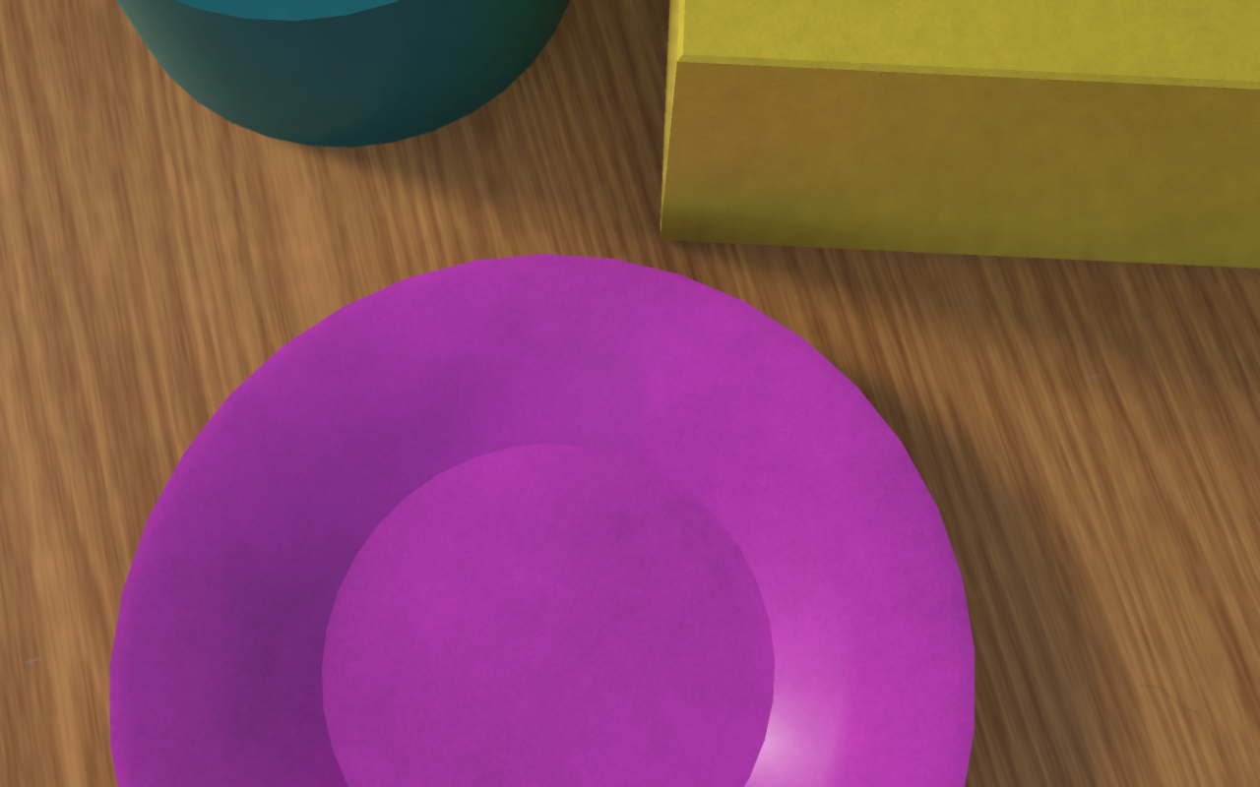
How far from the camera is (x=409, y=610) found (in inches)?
9.39

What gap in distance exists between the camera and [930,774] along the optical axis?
0.219 metres

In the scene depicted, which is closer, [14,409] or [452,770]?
[452,770]

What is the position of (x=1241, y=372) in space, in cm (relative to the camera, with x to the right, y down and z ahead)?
(12.0, -0.4, 25.7)

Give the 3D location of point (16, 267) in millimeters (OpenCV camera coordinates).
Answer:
(-121, -25, 259)

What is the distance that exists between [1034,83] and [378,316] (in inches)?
4.66

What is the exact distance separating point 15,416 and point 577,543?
0.111m

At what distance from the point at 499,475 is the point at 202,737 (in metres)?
0.068

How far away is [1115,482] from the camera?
9.87 inches

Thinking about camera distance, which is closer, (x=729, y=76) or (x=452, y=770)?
(x=729, y=76)

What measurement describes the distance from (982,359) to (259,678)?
0.148 meters

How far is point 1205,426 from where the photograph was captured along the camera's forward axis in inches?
10.00

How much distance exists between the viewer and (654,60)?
0.895 feet

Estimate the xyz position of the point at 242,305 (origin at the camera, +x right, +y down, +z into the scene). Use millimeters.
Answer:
(-76, -17, 258)

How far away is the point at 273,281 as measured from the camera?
25.9cm

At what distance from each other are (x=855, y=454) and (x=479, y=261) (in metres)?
0.076

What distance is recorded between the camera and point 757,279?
0.855 ft

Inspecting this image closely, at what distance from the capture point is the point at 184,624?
0.226 metres

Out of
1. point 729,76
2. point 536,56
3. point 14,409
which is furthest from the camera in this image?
point 536,56

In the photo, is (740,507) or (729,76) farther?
(740,507)

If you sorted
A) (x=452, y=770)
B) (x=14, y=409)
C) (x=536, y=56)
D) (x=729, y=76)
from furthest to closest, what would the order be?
(x=536, y=56) > (x=14, y=409) > (x=452, y=770) > (x=729, y=76)

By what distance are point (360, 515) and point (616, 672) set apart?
5.5 centimetres

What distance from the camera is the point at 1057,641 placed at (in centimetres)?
24.3
